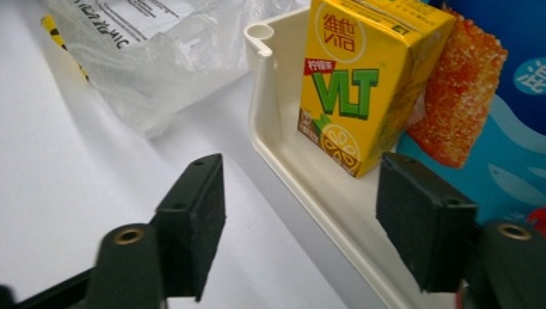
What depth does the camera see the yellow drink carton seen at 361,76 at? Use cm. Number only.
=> 16.7
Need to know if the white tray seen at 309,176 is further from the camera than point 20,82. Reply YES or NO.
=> NO.
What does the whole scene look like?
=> A robot gripper's two dark fingers reach over a white surface and the edge of a cream-white tray. Inside the tray stand a yellow drink carton and blue packaging with a picture of an orange crumbed snack. Clear crinkled plastic packaging lies outside the tray at the upper left.
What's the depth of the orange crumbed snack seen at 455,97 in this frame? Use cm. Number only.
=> 16.2
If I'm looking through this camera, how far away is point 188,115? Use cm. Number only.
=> 25.9
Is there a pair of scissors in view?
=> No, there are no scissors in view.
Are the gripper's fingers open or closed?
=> The gripper is open, with a clear gap between its fingers.
